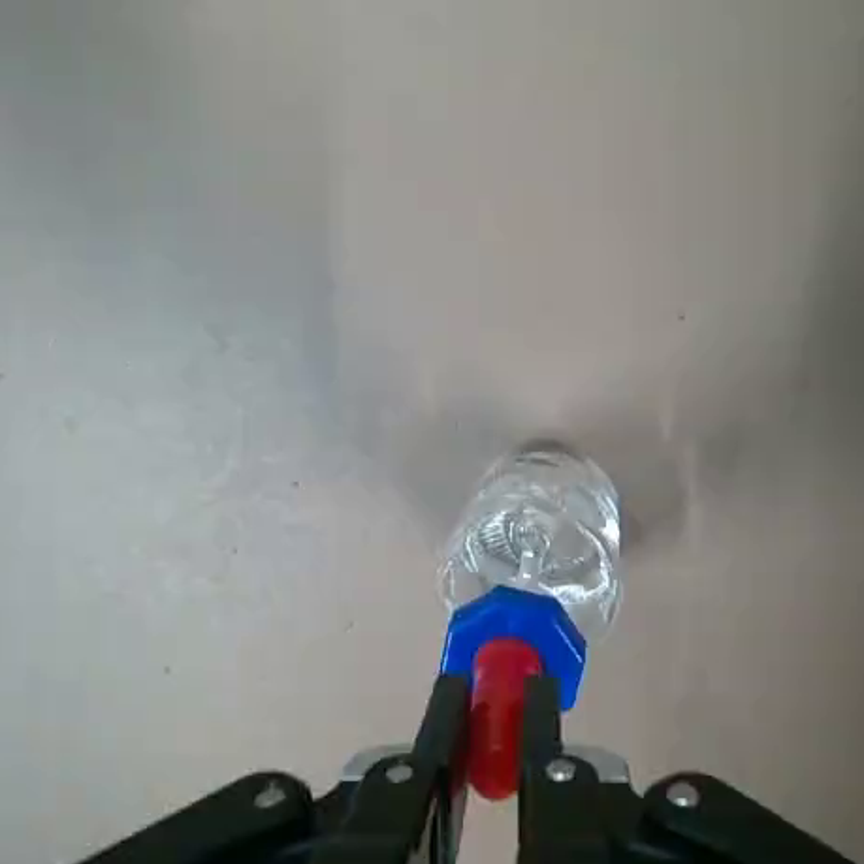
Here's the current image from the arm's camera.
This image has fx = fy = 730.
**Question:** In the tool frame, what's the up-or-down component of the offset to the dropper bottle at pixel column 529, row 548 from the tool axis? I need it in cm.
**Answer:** 2.1 centimetres up relative to the gripper axis.

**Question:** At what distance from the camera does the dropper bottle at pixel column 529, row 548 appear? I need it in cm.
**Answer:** The depth is 21.1 centimetres.

